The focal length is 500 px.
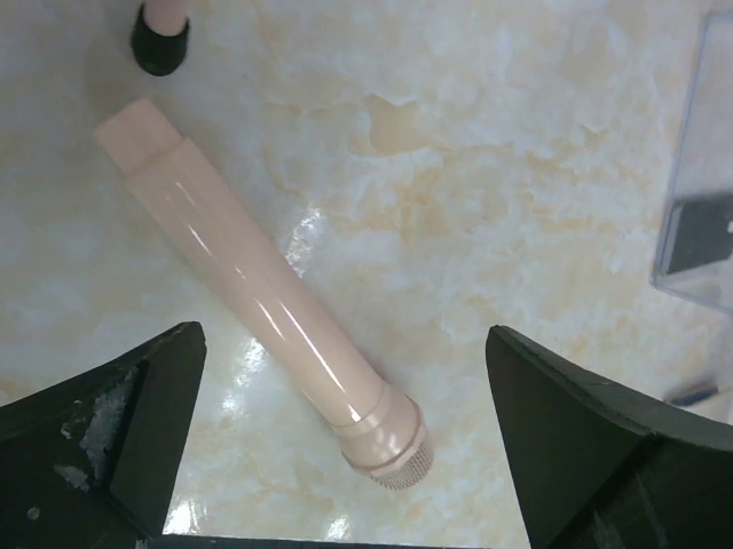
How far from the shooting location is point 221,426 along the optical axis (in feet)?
0.829

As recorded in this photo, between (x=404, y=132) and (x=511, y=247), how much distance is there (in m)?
0.108

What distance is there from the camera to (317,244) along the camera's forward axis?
24.8 cm

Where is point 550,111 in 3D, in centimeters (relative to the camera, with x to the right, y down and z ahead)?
(10.8, -9.7, 29.7)

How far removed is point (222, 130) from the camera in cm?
21.1

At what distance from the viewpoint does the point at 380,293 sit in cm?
27.7

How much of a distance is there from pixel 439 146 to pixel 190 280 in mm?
146

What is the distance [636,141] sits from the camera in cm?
34.2

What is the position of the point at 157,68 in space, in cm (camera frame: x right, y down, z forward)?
(-8.0, -7.9, 18.4)

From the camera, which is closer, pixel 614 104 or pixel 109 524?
pixel 109 524

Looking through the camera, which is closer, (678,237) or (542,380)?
(542,380)

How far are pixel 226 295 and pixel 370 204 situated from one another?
9.2 centimetres

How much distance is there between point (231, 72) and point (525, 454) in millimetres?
182

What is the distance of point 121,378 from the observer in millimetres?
96

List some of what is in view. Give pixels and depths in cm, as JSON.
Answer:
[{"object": "pink tube", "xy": [266, 304], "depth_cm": 20.7}]

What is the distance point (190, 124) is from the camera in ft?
0.669

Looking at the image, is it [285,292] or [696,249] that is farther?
[696,249]

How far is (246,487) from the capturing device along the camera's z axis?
0.271m
